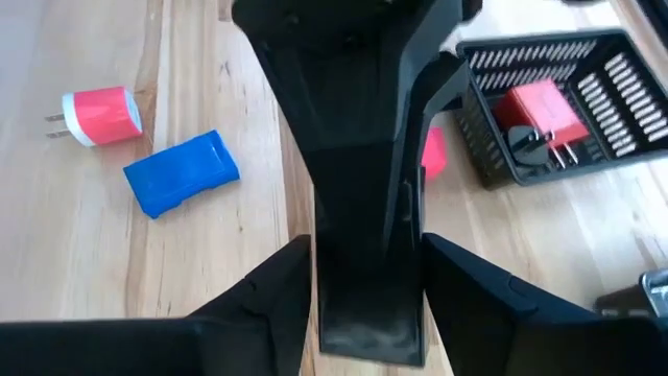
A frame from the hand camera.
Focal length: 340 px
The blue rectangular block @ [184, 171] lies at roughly 215 millimetres from the camera.
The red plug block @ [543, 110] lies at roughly 260 millimetres from the camera.
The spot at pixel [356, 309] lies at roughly 96 millimetres from the camera.
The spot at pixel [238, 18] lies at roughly 86 millimetres from the camera.
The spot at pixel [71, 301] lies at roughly 194 millimetres from the camera.
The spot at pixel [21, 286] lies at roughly 193 millimetres from the camera.
